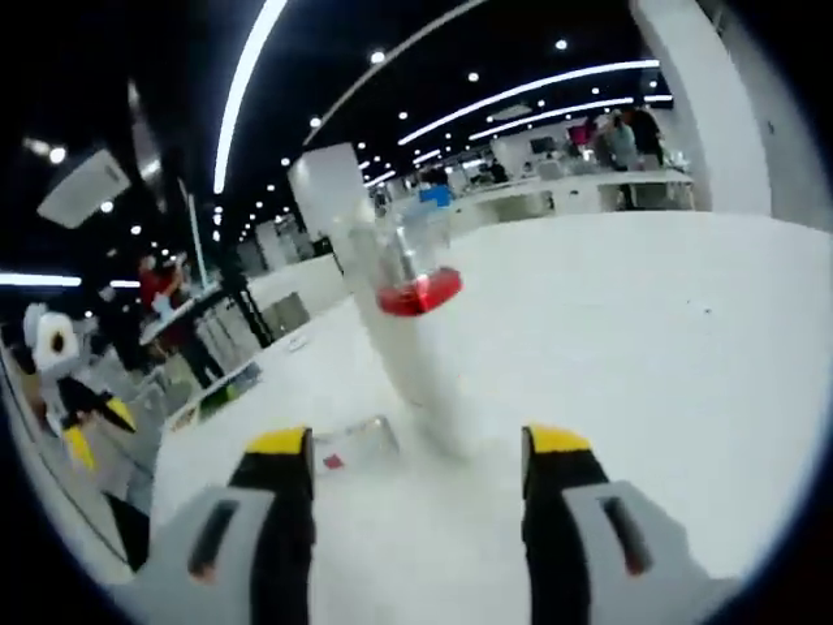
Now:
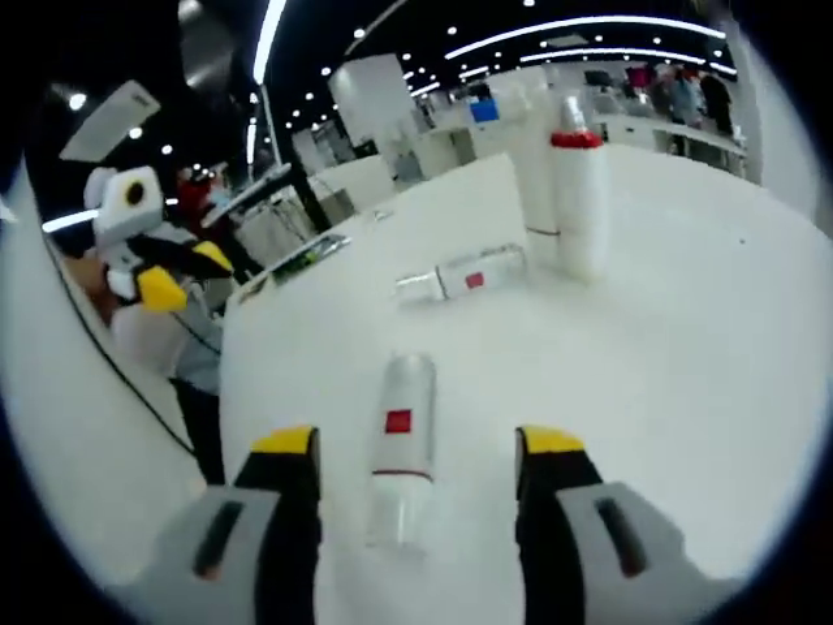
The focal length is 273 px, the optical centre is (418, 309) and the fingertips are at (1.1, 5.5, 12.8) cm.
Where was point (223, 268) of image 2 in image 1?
[130, 426]
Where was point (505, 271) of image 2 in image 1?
[367, 453]
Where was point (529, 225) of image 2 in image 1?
[399, 391]
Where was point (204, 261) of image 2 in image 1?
[116, 417]
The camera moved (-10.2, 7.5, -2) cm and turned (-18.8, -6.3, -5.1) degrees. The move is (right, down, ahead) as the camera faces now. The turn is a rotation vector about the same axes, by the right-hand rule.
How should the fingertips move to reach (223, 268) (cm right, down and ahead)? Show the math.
In image 1: (130, 426)
Lens distortion: too large to triangulate
Estimated depth ~ 18.2 cm
Right of the camera ~ -16.2 cm
Down from the camera ~ -3.3 cm
From the fingertips = (right, down, depth) - fingertips = (-16.2, -3.3, 18.2) - (1.1, 5.5, 12.8) = (-17.3, -8.8, 5.4) cm
Would closing now pinch that exact spot? no
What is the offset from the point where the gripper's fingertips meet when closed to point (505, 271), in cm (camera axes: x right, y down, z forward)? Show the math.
In image 1: (367, 453)
Lens distortion: too large to triangulate
Estimated depth ~ 23.7 cm
Right of the camera ~ 7.9 cm
Down from the camera ~ -3.4 cm
From the fingertips = (right, down, depth) - fingertips = (7.9, -3.4, 23.7) - (1.1, 5.5, 12.8) = (6.8, -8.9, 10.9) cm
Would closing now pinch that exact spot? no
